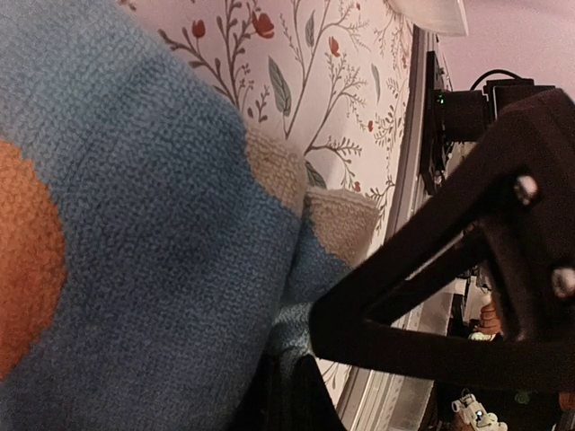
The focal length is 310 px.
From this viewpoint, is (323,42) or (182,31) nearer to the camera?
(182,31)

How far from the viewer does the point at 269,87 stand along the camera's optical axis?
10.7 centimetres

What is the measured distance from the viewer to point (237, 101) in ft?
0.32

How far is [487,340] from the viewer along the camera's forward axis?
0.163 ft

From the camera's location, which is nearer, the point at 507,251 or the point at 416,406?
the point at 507,251

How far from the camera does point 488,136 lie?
0.06 meters

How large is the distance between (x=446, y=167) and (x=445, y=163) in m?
0.01

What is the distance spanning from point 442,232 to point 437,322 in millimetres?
504

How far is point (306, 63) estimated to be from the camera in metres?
0.13

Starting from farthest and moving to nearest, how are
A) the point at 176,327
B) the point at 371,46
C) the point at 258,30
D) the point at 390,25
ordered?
the point at 390,25 → the point at 371,46 → the point at 258,30 → the point at 176,327

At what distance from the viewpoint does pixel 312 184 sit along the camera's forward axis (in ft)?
0.43

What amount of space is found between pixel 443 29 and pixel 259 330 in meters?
0.27

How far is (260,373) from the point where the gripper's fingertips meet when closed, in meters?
0.02

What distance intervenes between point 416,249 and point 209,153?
0.05m

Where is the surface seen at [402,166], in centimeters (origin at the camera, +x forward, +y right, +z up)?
(23.5, 9.6, 3.6)

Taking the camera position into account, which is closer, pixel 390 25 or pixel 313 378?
pixel 313 378

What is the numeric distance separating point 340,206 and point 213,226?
0.126 ft

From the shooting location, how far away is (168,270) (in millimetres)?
60

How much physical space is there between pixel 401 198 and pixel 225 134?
0.665ft

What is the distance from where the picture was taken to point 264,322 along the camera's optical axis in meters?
0.07

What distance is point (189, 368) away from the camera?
0.203ft

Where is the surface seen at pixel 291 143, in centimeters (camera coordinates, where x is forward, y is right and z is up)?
(11.9, 0.3, 2.7)

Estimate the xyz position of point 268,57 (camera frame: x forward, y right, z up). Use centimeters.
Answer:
(10.6, -0.6, 5.8)

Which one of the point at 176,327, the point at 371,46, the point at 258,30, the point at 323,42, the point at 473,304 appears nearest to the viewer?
the point at 176,327

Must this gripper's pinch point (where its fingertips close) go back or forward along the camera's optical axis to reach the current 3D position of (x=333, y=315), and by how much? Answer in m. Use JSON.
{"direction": "back", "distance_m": 0.020}

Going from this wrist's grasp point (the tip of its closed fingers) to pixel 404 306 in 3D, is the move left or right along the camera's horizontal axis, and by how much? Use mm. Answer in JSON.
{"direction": "right", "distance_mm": 46}

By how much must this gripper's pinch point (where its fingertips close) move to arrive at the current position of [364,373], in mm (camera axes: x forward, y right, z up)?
(118, 62, -76)
